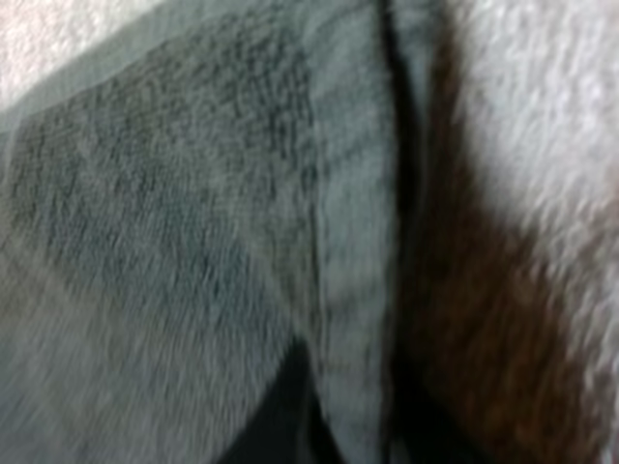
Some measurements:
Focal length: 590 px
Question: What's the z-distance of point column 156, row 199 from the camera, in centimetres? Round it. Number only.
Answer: 14

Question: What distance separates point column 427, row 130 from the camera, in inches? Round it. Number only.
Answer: 4

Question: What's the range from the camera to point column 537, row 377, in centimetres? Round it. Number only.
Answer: 9

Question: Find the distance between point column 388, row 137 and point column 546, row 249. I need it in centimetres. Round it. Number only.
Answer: 3

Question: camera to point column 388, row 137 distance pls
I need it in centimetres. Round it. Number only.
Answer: 10

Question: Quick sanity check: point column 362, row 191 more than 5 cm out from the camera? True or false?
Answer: true

